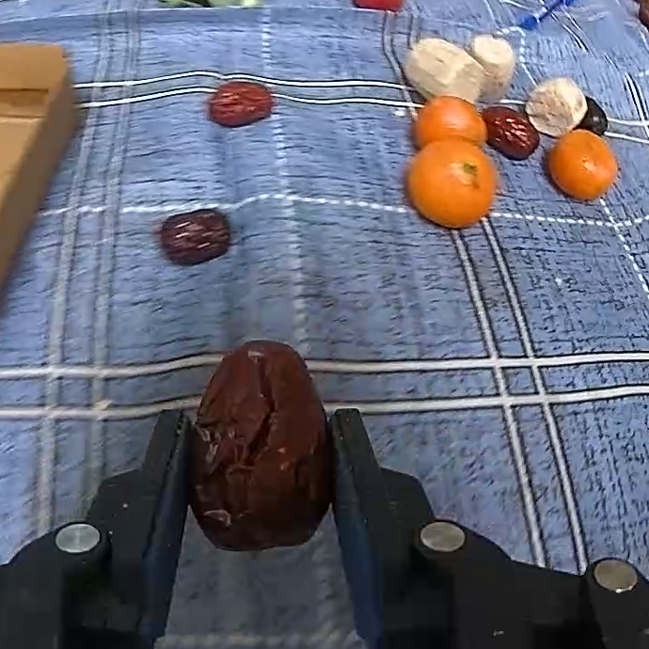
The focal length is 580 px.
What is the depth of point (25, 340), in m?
0.187
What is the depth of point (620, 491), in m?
0.161
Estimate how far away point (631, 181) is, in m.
0.249
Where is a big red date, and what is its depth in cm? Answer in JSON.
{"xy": [260, 441], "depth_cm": 10.3}
